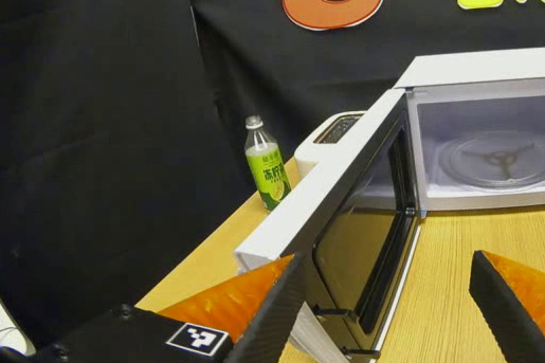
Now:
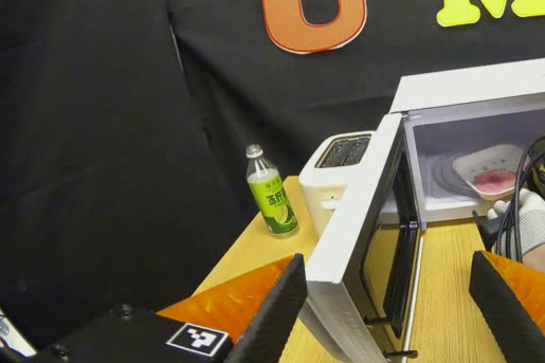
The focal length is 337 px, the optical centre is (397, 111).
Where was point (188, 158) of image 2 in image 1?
[196, 131]
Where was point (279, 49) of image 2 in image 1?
[295, 25]
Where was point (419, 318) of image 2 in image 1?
[403, 313]
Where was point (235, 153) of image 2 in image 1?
[239, 126]
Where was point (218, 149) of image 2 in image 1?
[228, 123]
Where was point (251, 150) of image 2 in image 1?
[251, 122]
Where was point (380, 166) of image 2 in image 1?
[364, 138]
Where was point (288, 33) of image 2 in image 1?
[304, 9]
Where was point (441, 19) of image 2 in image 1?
[462, 1]
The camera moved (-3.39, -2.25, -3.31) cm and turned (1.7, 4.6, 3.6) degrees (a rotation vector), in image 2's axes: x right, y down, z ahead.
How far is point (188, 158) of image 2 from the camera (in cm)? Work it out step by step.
Match in image 1: (196, 131)
Lens distortion: too large to triangulate
Depth by eye ~ 77.5 cm
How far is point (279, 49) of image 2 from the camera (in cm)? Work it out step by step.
Match in image 1: (295, 25)
Lens distortion: too large to triangulate
Depth by eye ~ 81.1 cm
